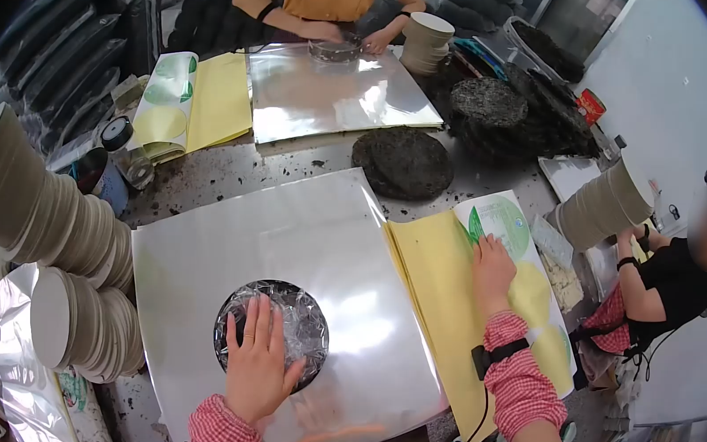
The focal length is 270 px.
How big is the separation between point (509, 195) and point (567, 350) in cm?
39.7

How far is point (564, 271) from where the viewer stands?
52.0 cm

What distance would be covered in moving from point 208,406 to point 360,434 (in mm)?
371

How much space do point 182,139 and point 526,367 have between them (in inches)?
33.67

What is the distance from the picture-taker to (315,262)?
475 millimetres

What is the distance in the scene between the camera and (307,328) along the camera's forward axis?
0.372 metres

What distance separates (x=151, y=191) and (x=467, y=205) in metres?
0.728

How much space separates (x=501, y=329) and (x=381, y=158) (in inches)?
16.73

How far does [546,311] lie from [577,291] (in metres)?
0.171

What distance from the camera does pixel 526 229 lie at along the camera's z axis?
541mm

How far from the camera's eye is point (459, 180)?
2.182 ft

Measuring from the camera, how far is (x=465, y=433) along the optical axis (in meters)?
0.357

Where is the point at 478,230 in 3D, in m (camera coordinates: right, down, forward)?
(0.265, 0.015, 0.540)

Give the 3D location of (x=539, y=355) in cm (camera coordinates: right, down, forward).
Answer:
(37.1, 25.7, 40.0)

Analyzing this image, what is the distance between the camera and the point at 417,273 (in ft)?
1.678

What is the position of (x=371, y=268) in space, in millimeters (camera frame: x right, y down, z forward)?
(32, 85, 485)

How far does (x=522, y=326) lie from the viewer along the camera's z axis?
0.385 m

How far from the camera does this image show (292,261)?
472 millimetres
